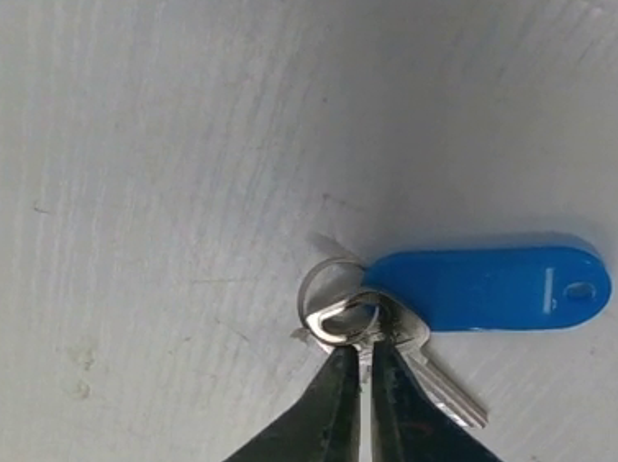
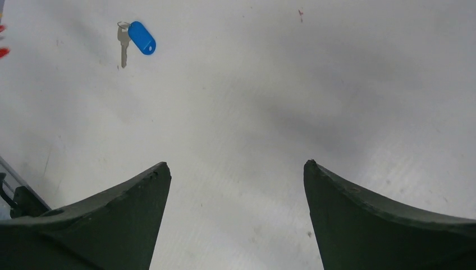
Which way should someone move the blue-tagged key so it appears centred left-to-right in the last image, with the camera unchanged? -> Right.
